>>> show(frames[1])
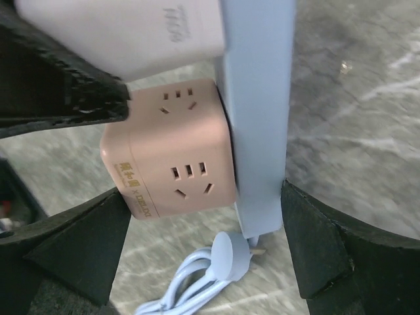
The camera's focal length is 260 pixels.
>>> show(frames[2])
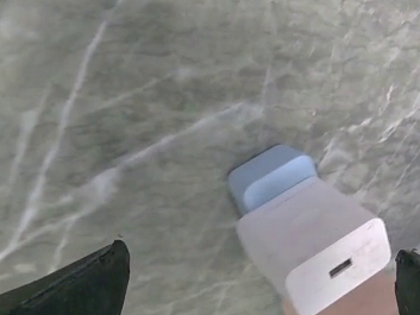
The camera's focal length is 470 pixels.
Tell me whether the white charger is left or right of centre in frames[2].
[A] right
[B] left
[A] right
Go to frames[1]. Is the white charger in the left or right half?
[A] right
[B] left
[B] left
